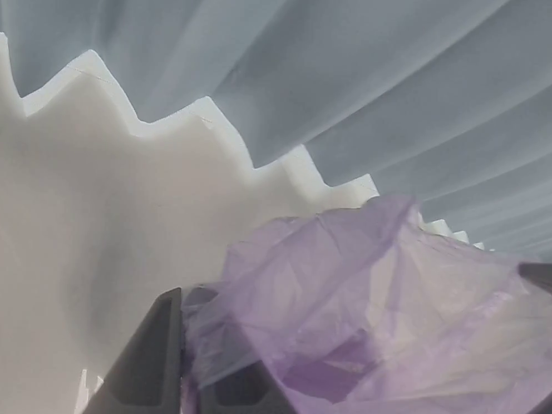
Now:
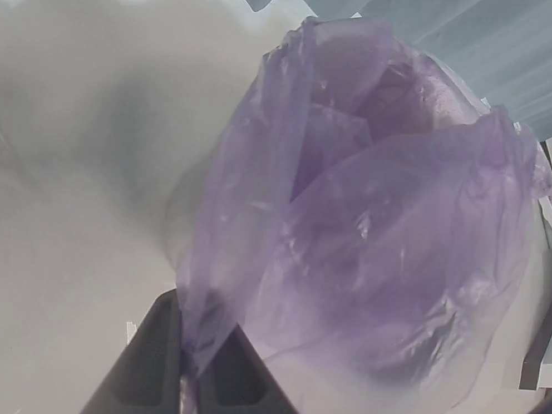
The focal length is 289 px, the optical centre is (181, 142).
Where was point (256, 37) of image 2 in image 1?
[252, 190]
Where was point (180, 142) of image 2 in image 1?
[152, 291]
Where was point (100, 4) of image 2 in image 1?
[109, 136]
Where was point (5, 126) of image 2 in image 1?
out of view
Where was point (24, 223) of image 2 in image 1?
[1, 336]
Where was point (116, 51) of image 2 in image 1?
[112, 192]
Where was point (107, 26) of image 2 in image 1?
[109, 163]
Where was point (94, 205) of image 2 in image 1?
[64, 334]
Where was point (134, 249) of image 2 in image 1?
[90, 376]
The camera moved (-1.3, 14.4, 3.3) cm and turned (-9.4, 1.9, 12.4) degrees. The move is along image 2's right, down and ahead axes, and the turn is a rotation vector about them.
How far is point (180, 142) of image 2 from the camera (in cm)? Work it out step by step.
Same point in image 1: (152, 291)
Lens distortion: too large to triangulate
Depth by eye ~ 35.7 cm
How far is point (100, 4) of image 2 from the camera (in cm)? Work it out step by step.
Same point in image 1: (109, 136)
Lens distortion: too large to triangulate
Depth by eye ~ 38.0 cm
